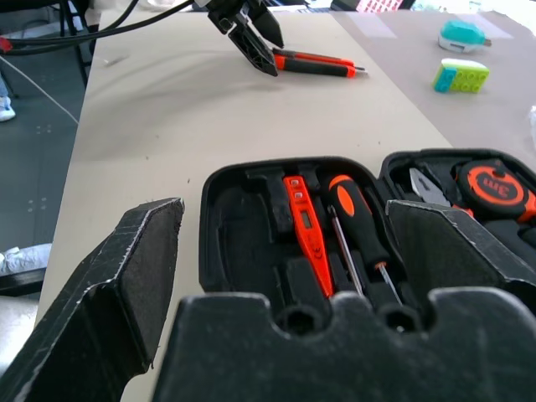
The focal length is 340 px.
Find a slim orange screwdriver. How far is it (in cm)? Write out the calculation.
Position in the image: (303, 230)
Opposite edges: (297, 239), (321, 233)
Apparent span = sqrt((321 - 297)^2 + (239 - 233)^2) = 25 px
Real span ≈ 1.8 cm
Distance from the camera = focal length * real span / apparent span = 340 * 1.8 / 25 = 24.5 cm
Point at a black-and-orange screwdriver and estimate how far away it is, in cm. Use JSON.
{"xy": [356, 213], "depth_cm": 25.1}
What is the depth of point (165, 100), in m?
0.372
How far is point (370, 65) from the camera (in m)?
0.477
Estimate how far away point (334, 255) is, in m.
0.231
